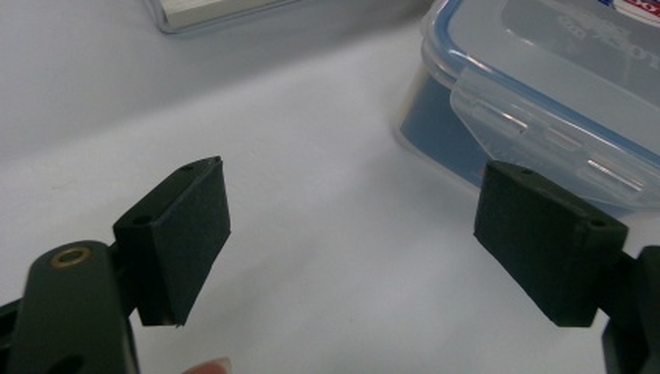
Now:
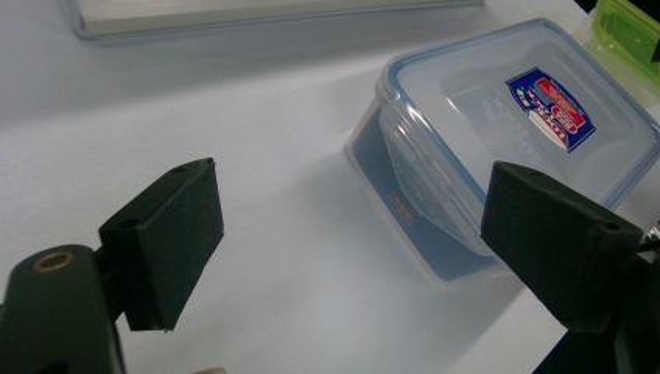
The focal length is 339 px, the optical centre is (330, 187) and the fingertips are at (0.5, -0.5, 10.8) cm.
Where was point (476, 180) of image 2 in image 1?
[617, 132]
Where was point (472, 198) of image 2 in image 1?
[623, 155]
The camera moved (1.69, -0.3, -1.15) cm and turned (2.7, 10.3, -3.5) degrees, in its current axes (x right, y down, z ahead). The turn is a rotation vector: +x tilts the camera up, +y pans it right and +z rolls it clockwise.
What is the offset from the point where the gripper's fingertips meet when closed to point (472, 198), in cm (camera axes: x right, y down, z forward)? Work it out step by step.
Match in image 1: (623, 155)
Lens distortion: small
Without the rotation = (623, 155) rotated by (-2.7, -10.3, 3.5) degrees = (530, 188)
Parallax in x = 530 − 472 = 58 px
Pixels from centre = 530 − 330 = 200 px
Depth = (focal length × move right − pixels from centre × move ahead) / parallax = (339 × 1.69 − 200 × (-1.15)) / 58 = (572.91 − (-230)) / 58 = 802.91 / 58 = 13.8 cm
Right of the camera = (x − centre x) × depth / focal length = (472 − 330) × 13.8 / 339 = 5.8 cm
Down from the camera = (y − centre y) × depth / focal length = (198 − 187) × 13.8 / 339 = 0.4 cm
Offset = (right, down, depth) − fingertips = (5.8, 0.4, 13.8) − (0.5, -0.5, 10.8) = (5.3, 0.9, 3.0) cm
If I closed now, would that point be between the fingertips? no
